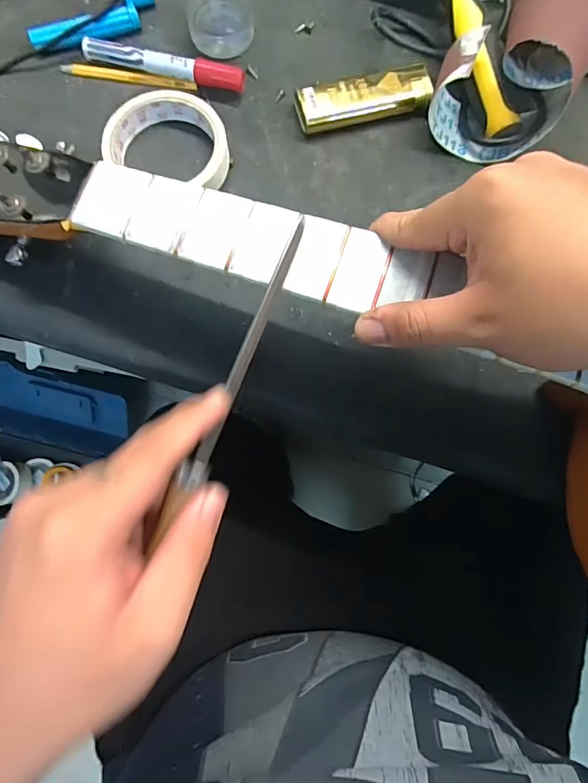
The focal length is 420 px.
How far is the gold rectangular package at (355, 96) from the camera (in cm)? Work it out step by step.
Edge pixels: (296, 114), (432, 83)
Actual size across the view ~ 11.3 cm
Size in pixels = sqrt((432 - 296)**2 + (114 - 83)**2) = 139 px
Distance from the camera = focal length * actual size / size in pixels = 420 * 11.3 / 139 = 34.1 cm
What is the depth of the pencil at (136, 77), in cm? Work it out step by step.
Edge pixels: (61, 67), (197, 86)
Actual size across the view ~ 11.4 cm
Size in pixels = sqrt((197 - 61)**2 + (86 - 67)**2) = 137 px
Distance from the camera = focal length * actual size / size in pixels = 420 * 11.4 / 137 = 34.9 cm
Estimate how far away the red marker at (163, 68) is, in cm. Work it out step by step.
Edge pixels: (82, 45), (245, 82)
Actual size across the view ~ 13.5 cm
Size in pixels = sqrt((245 - 82)**2 + (82 - 45)**2) = 167 px
Distance from the camera = focal length * actual size / size in pixels = 420 * 13.5 / 167 = 34.0 cm
